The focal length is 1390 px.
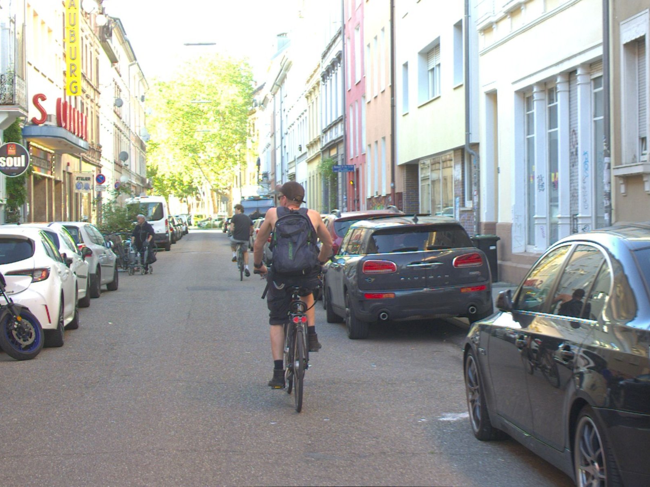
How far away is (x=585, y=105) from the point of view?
74.7 ft

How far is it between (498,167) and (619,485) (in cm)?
2259

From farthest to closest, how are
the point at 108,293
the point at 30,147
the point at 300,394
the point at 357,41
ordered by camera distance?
the point at 357,41 > the point at 30,147 > the point at 108,293 > the point at 300,394

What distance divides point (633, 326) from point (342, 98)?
58.6 m

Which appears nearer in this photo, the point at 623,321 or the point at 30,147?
the point at 623,321

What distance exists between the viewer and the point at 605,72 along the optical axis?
70.4ft

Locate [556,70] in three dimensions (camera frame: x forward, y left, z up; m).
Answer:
(23.85, -3.98, 2.96)

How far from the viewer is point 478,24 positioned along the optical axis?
29.3m

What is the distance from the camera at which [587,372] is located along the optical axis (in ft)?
22.6

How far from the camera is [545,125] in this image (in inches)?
1030

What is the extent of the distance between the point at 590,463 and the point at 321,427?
3.49 meters

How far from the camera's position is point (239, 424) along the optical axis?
1008 centimetres

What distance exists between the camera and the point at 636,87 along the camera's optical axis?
1909 centimetres

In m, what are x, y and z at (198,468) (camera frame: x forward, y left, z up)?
(8.36, 0.76, -1.34)

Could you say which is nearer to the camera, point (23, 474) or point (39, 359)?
point (23, 474)

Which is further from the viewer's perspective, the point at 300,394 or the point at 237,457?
the point at 300,394

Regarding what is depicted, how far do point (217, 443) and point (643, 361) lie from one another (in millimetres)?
4020

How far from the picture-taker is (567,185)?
27.4 m

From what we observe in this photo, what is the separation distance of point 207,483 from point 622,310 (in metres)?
2.64

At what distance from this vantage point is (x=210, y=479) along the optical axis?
8.06 m

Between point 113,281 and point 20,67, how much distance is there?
722 inches

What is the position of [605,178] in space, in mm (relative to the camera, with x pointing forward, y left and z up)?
(21586, -4355, 1006)

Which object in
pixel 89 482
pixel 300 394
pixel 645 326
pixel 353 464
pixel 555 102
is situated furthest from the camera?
pixel 555 102
